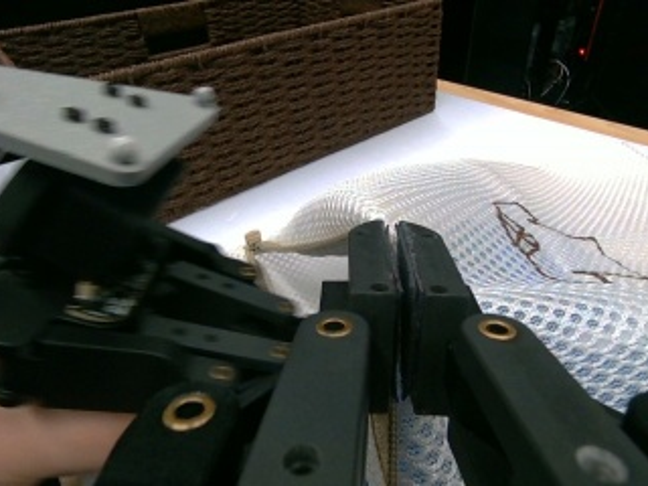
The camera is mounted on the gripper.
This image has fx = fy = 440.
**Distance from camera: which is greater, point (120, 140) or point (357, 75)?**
point (357, 75)

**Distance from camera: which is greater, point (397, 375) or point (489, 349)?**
point (397, 375)

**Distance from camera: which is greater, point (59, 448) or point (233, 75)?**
point (233, 75)

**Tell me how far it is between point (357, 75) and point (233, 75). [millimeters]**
127mm

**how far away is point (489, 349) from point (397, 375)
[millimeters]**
28mm

